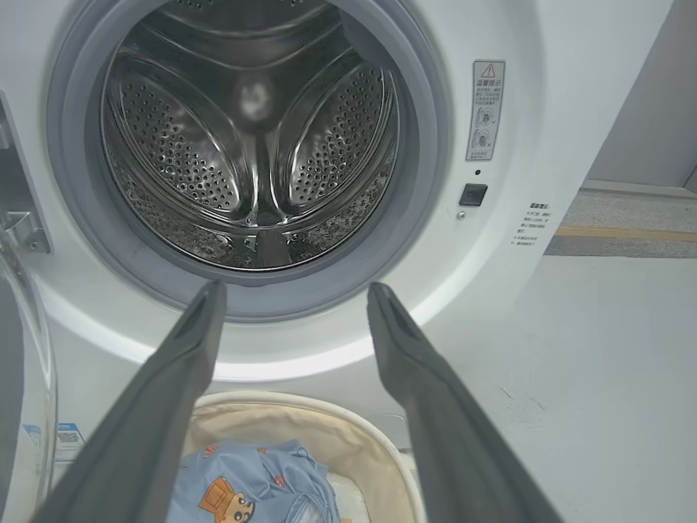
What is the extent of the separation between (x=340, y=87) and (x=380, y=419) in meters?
0.522

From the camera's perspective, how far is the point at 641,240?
1370 mm

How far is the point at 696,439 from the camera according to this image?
0.778 m

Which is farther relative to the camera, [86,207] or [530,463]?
[530,463]

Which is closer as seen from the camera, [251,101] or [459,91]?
[459,91]

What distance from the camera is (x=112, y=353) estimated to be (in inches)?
13.77

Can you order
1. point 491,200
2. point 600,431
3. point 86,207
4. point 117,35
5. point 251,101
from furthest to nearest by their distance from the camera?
point 600,431, point 251,101, point 491,200, point 86,207, point 117,35

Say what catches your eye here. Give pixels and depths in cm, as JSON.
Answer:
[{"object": "clothes", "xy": [251, 486], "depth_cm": 34.0}]

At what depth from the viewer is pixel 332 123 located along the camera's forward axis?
614 mm

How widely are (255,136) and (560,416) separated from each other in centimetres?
80.4

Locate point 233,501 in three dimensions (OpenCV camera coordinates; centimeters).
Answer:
(-10.7, 22.4, 32.3)

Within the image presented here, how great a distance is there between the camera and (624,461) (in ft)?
2.299

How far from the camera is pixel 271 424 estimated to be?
0.441 metres

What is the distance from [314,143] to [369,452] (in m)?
0.487

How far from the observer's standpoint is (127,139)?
22.75 inches

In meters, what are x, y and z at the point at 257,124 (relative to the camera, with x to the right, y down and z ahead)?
(-0.156, -0.234, 0.594)

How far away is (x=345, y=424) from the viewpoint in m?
0.445

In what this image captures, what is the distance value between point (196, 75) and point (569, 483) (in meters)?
0.917
